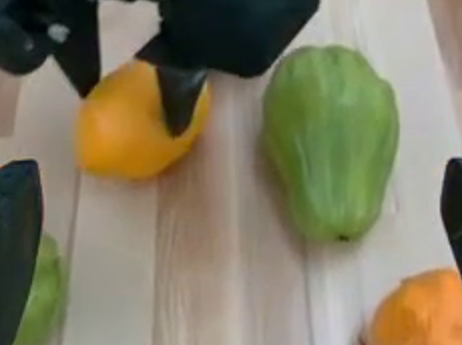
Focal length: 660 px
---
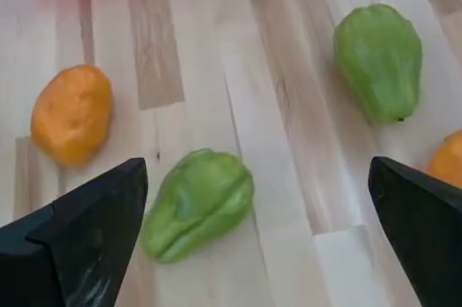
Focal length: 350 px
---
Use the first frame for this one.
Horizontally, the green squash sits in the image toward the right.
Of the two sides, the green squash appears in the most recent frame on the right.
